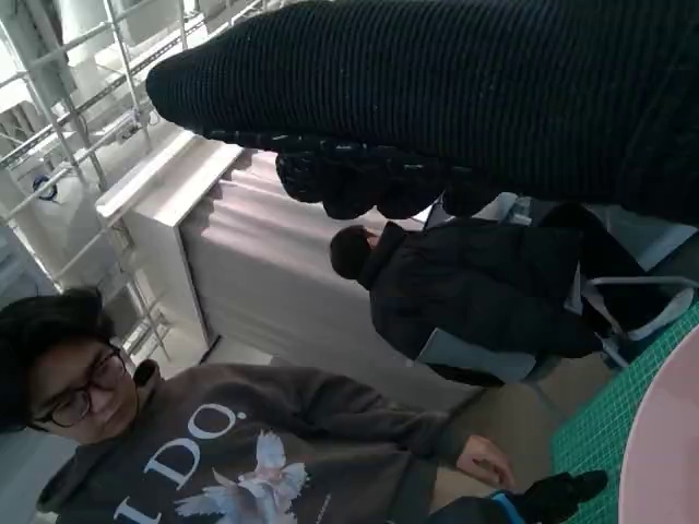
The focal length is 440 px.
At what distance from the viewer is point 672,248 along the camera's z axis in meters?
1.839

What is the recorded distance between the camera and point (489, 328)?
127.6cm

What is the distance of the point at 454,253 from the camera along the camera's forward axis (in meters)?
1.398

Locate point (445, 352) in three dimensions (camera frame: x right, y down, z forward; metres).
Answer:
(0.326, 0.308, 1.476)

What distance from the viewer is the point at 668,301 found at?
59.88 inches

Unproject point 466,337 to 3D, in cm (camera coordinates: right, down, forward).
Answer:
(36.0, 23.5, 133.2)

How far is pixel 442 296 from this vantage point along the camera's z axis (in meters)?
1.358

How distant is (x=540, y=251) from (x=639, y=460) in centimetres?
121.3

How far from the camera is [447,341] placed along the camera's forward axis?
1419 millimetres

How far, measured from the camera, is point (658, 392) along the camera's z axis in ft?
0.799

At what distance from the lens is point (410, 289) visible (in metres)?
1.435

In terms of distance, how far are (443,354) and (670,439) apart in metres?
1.269

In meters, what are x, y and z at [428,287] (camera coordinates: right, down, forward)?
(0.255, 0.086, 1.394)

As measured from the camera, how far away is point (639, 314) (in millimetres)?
1578
